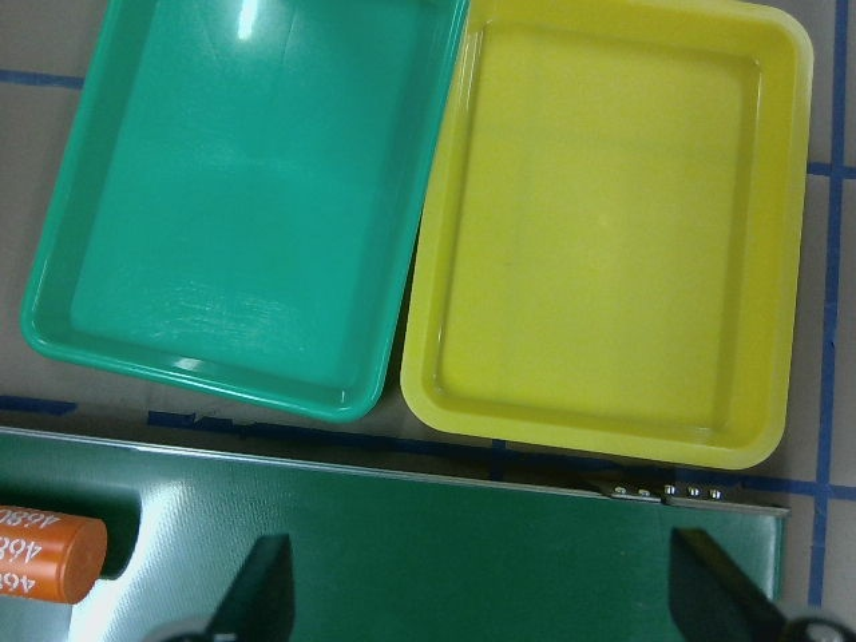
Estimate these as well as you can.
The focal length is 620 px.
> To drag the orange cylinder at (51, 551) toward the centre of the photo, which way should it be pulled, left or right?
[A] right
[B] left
A
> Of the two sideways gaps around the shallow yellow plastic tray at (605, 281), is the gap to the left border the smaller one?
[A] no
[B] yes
A
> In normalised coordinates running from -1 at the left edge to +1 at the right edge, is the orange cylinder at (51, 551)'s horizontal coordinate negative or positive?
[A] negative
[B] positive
A
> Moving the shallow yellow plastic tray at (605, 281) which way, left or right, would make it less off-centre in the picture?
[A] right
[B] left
B
